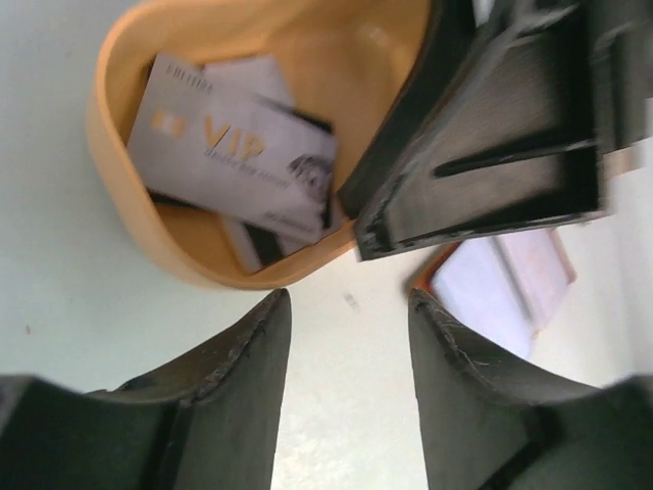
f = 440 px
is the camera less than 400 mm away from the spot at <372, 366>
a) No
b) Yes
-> b
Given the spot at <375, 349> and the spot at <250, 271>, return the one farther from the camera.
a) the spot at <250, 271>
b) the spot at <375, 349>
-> b
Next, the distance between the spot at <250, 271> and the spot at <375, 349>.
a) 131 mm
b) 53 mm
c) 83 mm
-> c
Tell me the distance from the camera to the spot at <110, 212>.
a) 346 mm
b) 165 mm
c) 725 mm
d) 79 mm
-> b
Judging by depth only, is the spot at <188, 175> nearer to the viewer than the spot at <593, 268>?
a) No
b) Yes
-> b
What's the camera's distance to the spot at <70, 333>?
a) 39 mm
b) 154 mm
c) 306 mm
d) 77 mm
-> b
